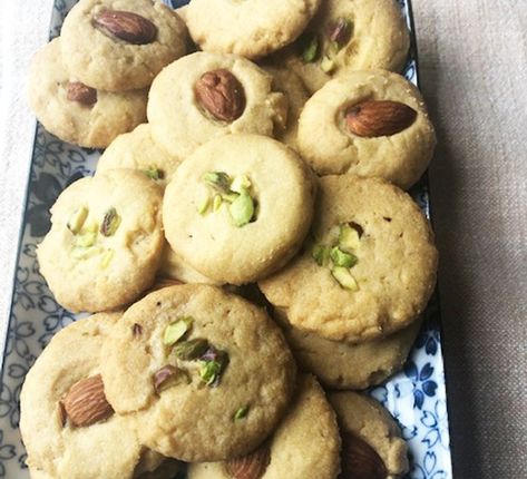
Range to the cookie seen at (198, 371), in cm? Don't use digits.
Twenty-eight centimetres

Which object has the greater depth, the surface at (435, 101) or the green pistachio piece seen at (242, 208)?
The surface at (435, 101)

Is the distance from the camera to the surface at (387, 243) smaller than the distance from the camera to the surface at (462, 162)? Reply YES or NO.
YES

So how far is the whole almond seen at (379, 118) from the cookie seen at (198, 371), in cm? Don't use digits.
Ten centimetres

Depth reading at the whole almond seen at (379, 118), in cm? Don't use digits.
Thirty-one centimetres

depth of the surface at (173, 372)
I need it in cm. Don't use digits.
Twenty-eight centimetres

